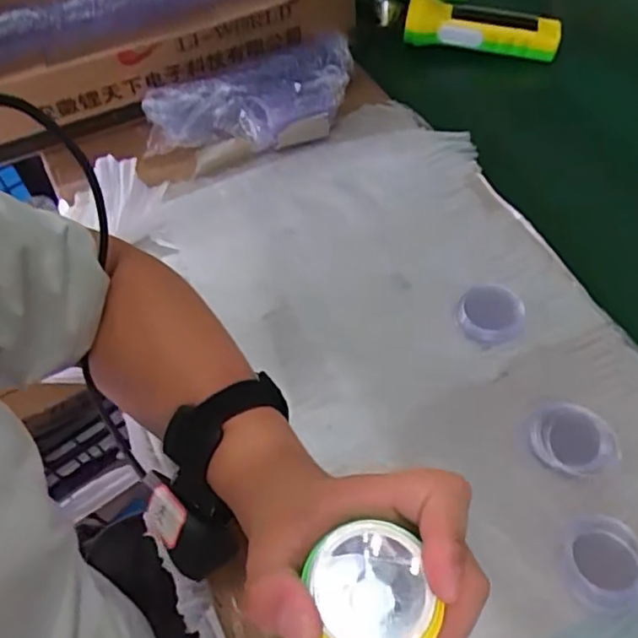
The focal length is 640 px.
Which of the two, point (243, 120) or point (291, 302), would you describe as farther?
point (243, 120)

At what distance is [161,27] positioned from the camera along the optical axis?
1.833 ft

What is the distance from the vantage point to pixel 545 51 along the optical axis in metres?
0.652

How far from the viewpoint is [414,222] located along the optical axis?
534mm

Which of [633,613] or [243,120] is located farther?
[243,120]

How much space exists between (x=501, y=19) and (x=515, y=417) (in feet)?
1.407

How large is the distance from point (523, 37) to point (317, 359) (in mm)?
402

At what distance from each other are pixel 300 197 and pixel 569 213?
58.3cm

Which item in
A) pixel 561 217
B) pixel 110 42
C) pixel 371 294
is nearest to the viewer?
pixel 371 294

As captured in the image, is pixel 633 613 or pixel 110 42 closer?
pixel 633 613

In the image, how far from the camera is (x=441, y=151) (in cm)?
57.5

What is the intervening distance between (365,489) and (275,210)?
1.117 feet

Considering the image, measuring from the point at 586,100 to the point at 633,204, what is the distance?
0.862ft

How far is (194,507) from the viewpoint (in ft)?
1.167

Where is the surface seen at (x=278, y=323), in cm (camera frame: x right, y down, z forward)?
(-3.1, 0.3, 47.5)

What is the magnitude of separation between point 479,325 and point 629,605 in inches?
7.79

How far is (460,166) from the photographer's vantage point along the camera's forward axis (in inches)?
22.13

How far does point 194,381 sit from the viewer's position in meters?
0.374

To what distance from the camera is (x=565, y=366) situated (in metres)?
0.451

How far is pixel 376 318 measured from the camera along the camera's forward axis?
478 mm

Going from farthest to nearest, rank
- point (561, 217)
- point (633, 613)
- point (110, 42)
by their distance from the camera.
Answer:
1. point (561, 217)
2. point (110, 42)
3. point (633, 613)

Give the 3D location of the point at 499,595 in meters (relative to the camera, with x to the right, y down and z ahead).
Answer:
(0.104, 0.159, 0.367)

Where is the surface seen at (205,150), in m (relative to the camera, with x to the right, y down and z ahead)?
(-0.100, -0.149, 0.563)
